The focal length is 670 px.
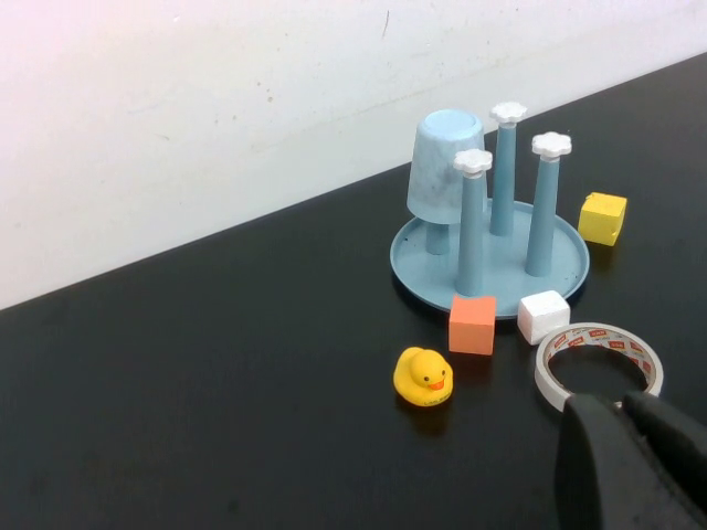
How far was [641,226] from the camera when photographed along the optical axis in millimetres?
720

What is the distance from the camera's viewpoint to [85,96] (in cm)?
62.3

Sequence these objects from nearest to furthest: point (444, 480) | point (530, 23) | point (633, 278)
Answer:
point (444, 480) < point (633, 278) < point (530, 23)

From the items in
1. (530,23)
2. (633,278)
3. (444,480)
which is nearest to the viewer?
(444,480)

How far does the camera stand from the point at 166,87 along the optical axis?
0.66 meters

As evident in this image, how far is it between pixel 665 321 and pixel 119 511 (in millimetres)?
473

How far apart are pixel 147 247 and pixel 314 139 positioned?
225mm

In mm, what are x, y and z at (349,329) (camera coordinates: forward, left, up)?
(616, 6, -53)

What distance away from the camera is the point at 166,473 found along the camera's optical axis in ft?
1.64

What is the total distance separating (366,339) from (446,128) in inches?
8.06

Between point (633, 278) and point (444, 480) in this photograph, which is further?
point (633, 278)

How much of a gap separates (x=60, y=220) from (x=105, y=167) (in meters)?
0.07

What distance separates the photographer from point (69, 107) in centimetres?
62.0

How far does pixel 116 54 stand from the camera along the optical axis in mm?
619

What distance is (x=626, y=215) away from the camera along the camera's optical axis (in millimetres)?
738

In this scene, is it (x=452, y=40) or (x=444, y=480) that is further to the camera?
(x=452, y=40)

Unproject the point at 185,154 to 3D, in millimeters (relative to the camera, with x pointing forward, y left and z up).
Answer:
(704, 178, 124)

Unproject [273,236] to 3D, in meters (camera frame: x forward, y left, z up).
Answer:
(0.749, 0.092, 0.040)

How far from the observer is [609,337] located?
0.57 m

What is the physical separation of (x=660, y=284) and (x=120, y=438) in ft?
1.64

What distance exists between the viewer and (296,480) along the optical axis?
48.7 cm

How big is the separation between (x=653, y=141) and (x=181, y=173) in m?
0.59
